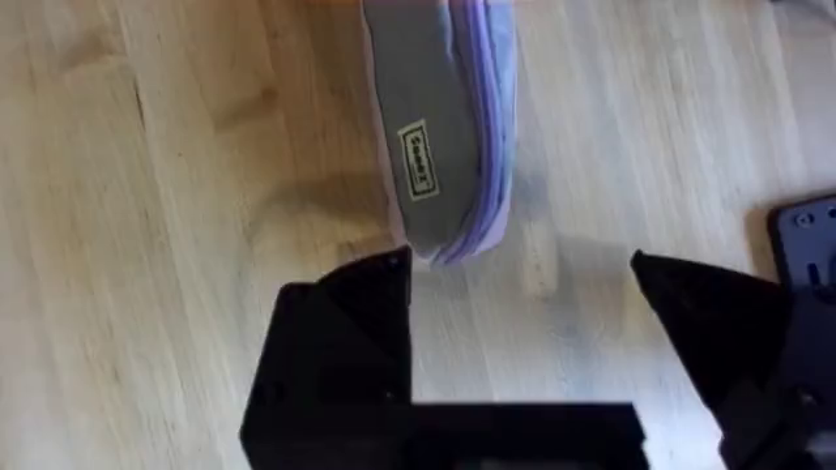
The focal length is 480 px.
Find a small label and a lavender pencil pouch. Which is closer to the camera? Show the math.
Small label: at (413, 136), depth ~ 25.3 cm
Lavender pencil pouch: at (439, 41), depth ~ 22.1 cm
Depths: 22.1 < 25.3
Answer: lavender pencil pouch
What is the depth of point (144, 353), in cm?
31.5
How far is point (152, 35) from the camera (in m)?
0.313
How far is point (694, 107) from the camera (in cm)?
30.9
